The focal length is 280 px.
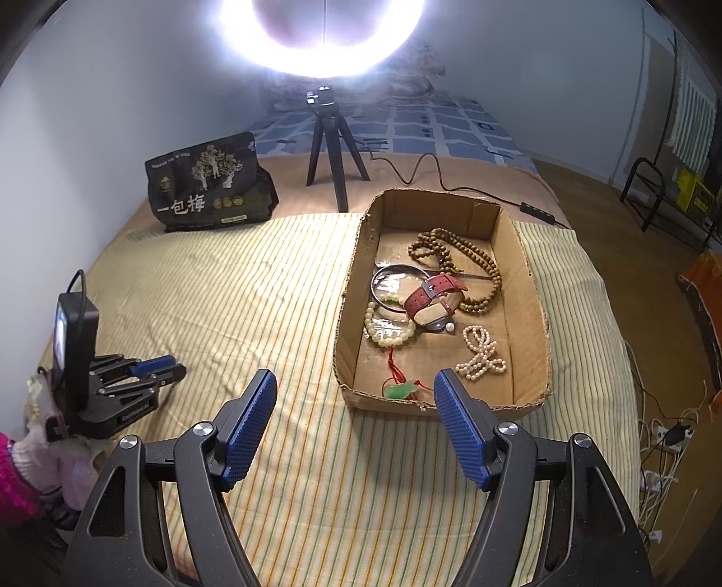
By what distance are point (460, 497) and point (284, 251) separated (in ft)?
1.161

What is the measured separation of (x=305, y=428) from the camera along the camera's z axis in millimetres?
226

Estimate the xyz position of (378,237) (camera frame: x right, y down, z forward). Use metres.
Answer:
(0.031, -0.083, 0.359)

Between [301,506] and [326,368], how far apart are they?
0.134 meters

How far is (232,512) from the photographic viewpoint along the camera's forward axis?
0.575 feet

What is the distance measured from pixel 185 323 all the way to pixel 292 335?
0.498ft

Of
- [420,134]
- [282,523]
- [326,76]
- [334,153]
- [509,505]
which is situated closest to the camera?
[509,505]

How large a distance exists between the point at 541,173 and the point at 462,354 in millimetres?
1576

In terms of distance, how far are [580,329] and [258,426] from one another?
0.354m

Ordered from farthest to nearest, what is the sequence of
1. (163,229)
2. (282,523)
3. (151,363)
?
(163,229) → (151,363) → (282,523)

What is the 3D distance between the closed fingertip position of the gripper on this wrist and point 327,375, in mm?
135

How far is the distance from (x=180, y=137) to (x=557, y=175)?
6.118ft

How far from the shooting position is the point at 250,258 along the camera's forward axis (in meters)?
0.367

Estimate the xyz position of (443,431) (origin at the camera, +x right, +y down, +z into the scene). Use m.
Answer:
(0.077, 0.115, 0.214)

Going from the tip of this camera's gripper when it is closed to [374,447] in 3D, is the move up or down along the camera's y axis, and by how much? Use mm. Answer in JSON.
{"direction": "down", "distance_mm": 88}

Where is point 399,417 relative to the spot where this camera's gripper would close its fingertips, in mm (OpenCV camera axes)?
(37, 67, 98)

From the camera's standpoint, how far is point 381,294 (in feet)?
0.995

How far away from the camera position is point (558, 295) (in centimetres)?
28.7

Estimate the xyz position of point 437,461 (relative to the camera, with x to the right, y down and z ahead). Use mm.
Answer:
(69, 136, 199)

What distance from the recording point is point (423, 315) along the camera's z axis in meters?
0.276

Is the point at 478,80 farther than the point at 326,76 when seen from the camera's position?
Yes

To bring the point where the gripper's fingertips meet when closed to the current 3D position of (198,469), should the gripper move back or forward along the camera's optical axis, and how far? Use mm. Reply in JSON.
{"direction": "back", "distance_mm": 74}

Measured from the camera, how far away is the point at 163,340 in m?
0.291

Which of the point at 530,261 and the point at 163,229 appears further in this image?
the point at 163,229

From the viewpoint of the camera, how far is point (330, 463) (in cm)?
20.6

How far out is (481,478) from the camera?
61 mm
